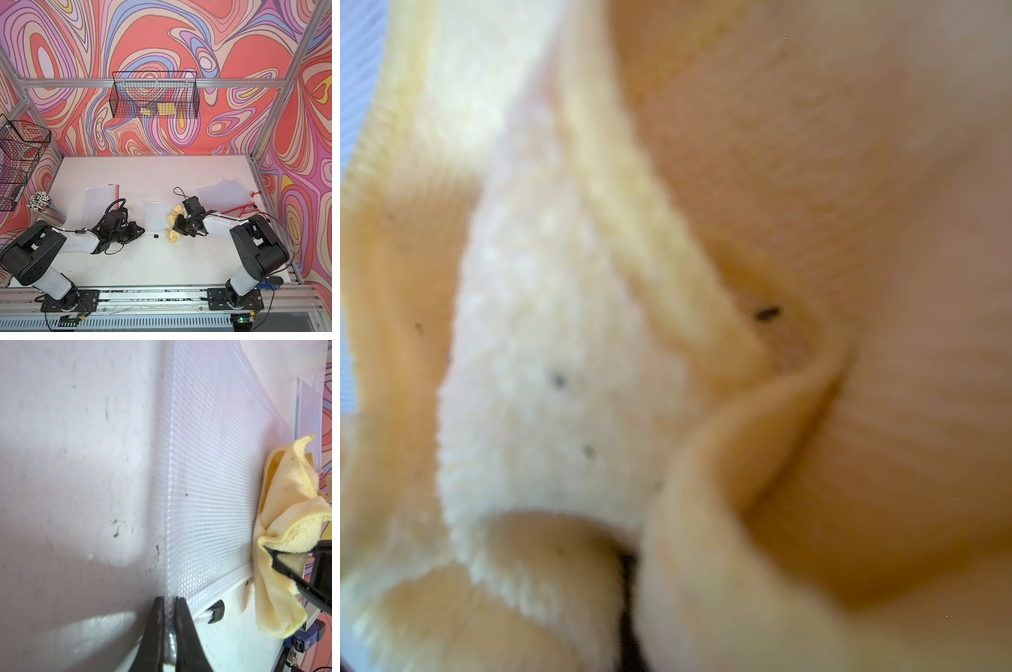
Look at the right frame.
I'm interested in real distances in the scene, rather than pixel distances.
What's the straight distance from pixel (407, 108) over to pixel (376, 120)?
Around 10 millimeters
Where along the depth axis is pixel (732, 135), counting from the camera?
Around 68 millimeters
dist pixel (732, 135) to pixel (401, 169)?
Around 73 millimeters
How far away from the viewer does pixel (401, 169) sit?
Around 77 millimeters
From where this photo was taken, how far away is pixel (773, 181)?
Around 69 millimeters
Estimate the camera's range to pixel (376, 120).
Around 75 millimeters
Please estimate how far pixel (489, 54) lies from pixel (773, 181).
Around 57 millimeters
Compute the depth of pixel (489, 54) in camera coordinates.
Around 66 millimeters
